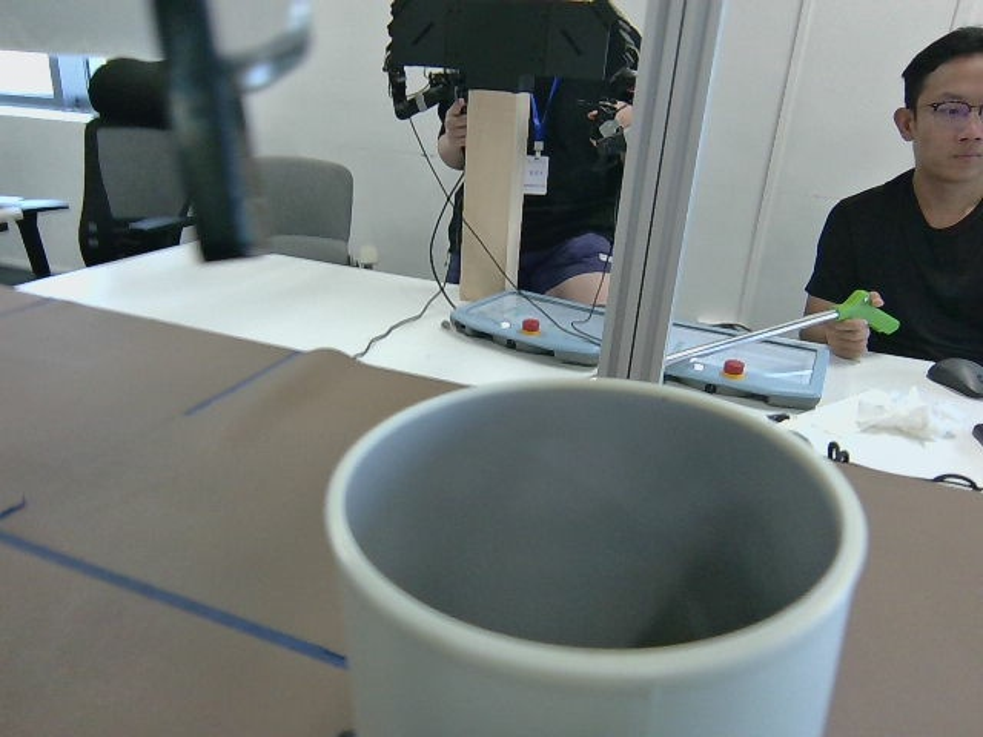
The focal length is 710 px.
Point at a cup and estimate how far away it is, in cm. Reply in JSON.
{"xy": [601, 677], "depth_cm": 11.1}
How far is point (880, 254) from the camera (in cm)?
145.2
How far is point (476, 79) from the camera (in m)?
1.273
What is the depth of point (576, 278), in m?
1.575
